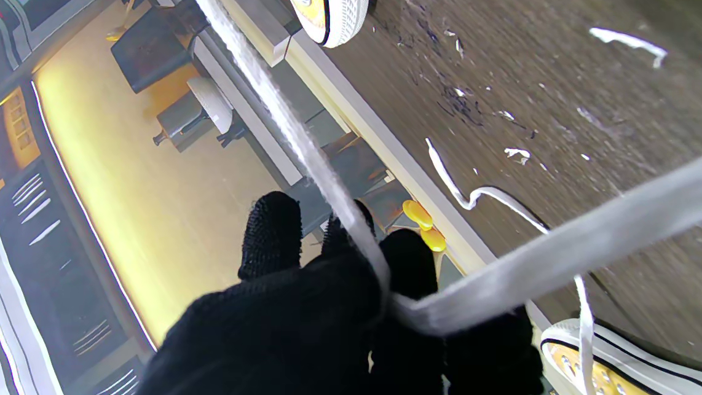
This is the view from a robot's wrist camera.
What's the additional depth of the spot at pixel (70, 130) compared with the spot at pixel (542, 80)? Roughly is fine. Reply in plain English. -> The distance from the camera to the spot at pixel (70, 130) minus the distance to the spot at pixel (542, 80) comes out to 403 millimetres.
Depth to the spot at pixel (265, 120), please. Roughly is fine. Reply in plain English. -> Along the camera's viewing axis, the spot at pixel (265, 120) is 551 millimetres out.
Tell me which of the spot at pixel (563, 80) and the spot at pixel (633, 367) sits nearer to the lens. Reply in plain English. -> Weighing the spot at pixel (563, 80) against the spot at pixel (633, 367) for camera distance, the nearer is the spot at pixel (563, 80).
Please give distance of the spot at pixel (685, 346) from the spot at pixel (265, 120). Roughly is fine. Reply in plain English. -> The segment joining the spot at pixel (685, 346) and the spot at pixel (265, 120) has a length of 529 millimetres.
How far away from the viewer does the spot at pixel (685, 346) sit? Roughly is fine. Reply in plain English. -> From the lens, the spot at pixel (685, 346) is about 189 millimetres away.
